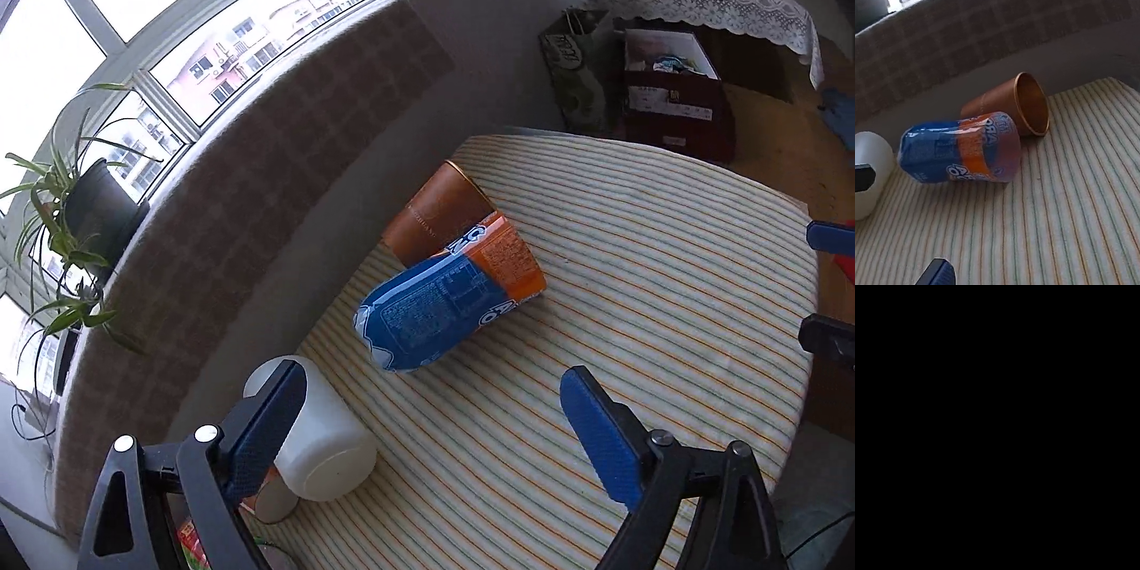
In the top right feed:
The white cup at pixel (863, 152) lies at roughly 35.6cm from the camera.
The spot at (1089, 78) is at a depth of 47.8cm.
From the camera's viewpoint, the closer of the spot at (1003, 94) and the spot at (888, 80) is the spot at (1003, 94).
The depth at the spot at (1058, 152) is 30.7cm.
In camera coordinates, the spot at (912, 199) has a depth of 34.0cm.
The Euclidean distance from the spot at (1003, 94) to the white cup at pixel (863, 152) measures 17.7cm.
The range from the camera to the spot at (987, 101) is 34.5cm.
